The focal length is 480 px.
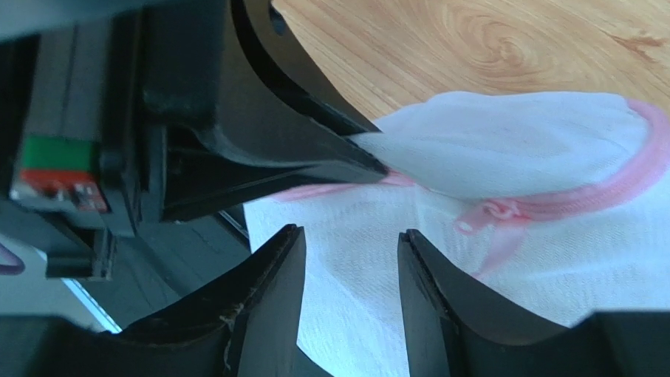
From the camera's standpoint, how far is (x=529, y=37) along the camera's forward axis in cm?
25.8

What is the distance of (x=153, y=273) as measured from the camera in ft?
1.15

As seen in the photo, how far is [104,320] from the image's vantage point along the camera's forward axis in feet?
1.21

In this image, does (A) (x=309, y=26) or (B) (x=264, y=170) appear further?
(A) (x=309, y=26)

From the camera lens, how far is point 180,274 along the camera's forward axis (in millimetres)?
343

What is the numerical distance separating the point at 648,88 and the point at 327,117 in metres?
0.19

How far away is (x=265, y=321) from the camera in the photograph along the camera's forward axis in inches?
3.73

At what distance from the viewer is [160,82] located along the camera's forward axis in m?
0.06

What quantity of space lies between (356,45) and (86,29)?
0.823ft

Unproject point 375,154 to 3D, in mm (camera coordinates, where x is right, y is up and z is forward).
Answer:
(13, 11, 156)

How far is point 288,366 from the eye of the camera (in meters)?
0.12

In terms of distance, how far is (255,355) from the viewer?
0.09 meters

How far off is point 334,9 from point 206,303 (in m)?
0.25

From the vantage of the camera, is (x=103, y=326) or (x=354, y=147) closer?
(x=354, y=147)

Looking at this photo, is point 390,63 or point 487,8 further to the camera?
point 390,63

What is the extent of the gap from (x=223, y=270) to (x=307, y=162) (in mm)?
230

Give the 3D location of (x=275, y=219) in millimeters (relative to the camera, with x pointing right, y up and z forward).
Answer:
(-25, -13, 209)

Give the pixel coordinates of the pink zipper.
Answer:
(595, 197)
